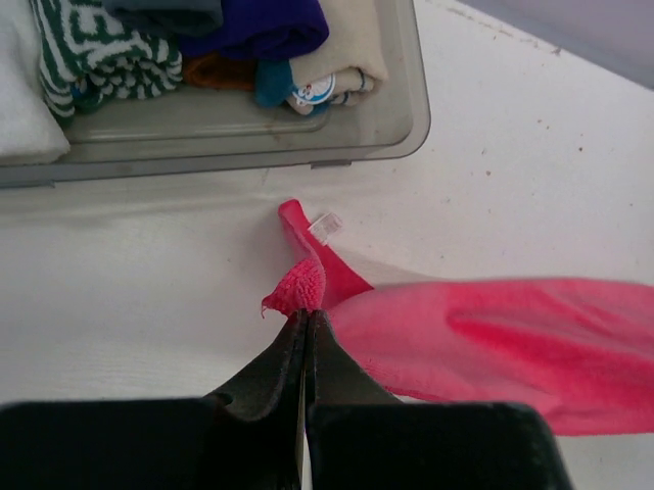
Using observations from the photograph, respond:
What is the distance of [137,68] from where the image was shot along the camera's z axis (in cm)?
33.6

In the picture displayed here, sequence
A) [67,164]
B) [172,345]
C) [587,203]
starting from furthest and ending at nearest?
1. [587,203]
2. [172,345]
3. [67,164]

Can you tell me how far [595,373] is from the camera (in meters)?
0.452

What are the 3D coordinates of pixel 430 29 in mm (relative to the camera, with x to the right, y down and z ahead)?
(117, -264, 476)

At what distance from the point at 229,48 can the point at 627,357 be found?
53.1cm

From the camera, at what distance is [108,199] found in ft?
1.154

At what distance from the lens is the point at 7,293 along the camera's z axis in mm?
323

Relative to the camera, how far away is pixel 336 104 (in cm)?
42.3

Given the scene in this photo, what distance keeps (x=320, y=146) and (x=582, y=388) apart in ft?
1.325

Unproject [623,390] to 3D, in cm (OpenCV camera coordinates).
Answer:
(33.9, 16.6, 46.0)

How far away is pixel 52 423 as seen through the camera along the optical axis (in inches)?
1.27

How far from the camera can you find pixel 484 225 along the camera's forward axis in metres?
0.476

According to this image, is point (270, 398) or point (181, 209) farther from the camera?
point (181, 209)

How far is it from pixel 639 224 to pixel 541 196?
179 mm

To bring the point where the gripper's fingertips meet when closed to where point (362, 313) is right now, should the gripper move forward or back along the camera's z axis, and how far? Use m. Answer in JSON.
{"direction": "forward", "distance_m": 0.235}

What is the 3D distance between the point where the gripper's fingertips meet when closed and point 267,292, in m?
0.248

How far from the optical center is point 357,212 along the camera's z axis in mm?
426

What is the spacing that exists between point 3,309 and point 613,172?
2.360 ft

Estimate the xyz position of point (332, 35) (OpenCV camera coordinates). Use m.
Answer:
(-0.001, -0.181, 0.337)

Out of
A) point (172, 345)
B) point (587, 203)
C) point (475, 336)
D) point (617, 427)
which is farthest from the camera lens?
point (587, 203)

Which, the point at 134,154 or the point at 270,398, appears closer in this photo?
the point at 270,398

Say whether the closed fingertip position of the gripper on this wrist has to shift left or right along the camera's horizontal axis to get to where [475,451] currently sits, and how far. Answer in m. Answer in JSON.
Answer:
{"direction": "right", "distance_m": 0.019}

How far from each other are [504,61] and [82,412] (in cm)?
58.9

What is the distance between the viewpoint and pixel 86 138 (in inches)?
13.71

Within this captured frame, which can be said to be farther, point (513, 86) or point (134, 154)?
point (513, 86)

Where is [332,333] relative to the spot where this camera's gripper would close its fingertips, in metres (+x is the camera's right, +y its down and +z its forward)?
(0.008, 0.000, -0.032)

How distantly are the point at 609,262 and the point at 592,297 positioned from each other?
70 mm
